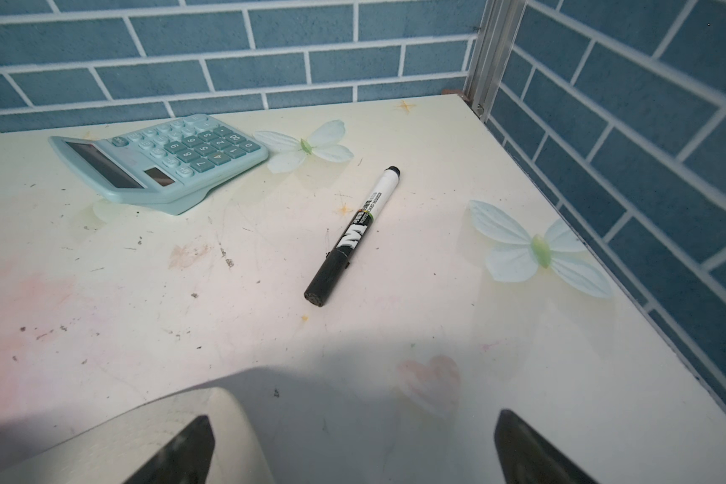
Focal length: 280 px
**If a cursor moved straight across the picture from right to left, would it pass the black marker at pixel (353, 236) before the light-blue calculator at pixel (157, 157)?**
yes

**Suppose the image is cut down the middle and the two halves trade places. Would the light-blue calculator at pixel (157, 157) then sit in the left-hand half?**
no

